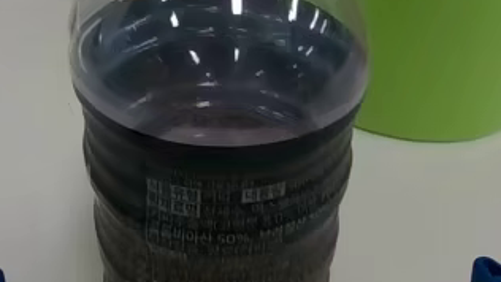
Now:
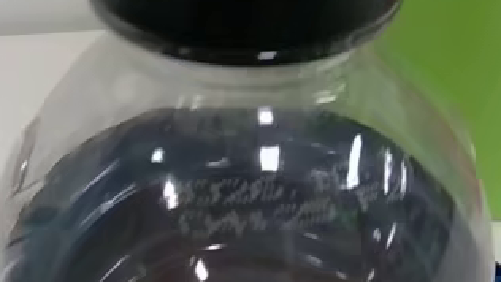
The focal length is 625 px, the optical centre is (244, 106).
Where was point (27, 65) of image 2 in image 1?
[38, 21]
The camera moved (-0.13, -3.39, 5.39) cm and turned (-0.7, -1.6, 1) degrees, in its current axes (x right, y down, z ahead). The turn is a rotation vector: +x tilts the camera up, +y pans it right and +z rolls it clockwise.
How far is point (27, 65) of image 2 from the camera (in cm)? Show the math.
Same point in image 1: (38, 21)
Lens distortion: small
With the camera's turn undone = (38, 21) rotated by (0.7, 1.6, -1) degrees = (55, 17)
Parallax in y = 17 - 65 = -48 px
Pixels from centre = 17 - 106 = -89 px
Depth = (focal length * move down - pixels from centre * move ahead) / parallax = (625 * (-3.39) - (-89) * 5.39) / (-48) = (-2118.75 - (-479.71)) / (-48) = -1639.04 / (-48) = 34.1 cm
